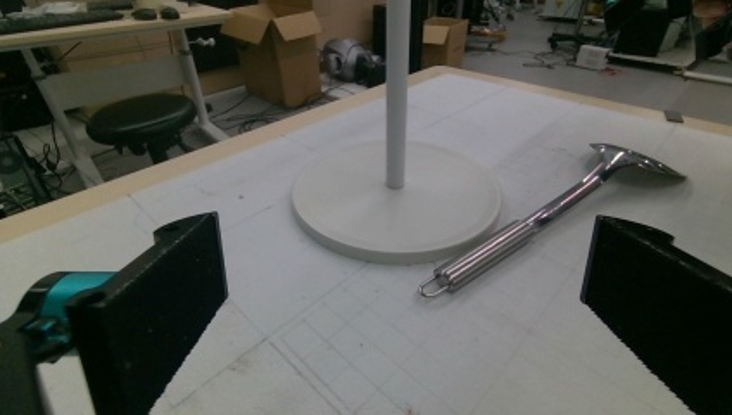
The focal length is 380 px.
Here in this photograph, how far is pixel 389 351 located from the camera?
24.1 cm

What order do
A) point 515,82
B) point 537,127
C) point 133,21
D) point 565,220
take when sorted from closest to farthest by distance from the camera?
point 565,220
point 537,127
point 515,82
point 133,21

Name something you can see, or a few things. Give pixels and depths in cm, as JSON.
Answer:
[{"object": "ladle", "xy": [534, 222], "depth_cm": 33.1}]

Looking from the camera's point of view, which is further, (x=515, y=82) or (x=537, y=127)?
(x=515, y=82)

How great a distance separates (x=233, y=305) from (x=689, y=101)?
2.976 metres

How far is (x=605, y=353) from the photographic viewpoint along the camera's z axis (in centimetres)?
23.6

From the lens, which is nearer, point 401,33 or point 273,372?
point 273,372

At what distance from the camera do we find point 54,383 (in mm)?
227

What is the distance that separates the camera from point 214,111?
228.1 cm

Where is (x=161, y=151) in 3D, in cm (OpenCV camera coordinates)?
(-65.0, -17.8, 118.4)

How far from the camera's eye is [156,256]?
6.7cm

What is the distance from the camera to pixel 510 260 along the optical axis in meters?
0.307

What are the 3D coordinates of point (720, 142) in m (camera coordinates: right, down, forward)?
(0.454, -0.083, 0.477)

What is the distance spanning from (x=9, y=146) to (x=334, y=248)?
1543mm

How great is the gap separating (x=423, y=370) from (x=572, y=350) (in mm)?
98

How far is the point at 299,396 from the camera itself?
0.217 m

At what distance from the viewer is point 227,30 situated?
2198 millimetres

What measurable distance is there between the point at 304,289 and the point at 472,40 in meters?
3.802
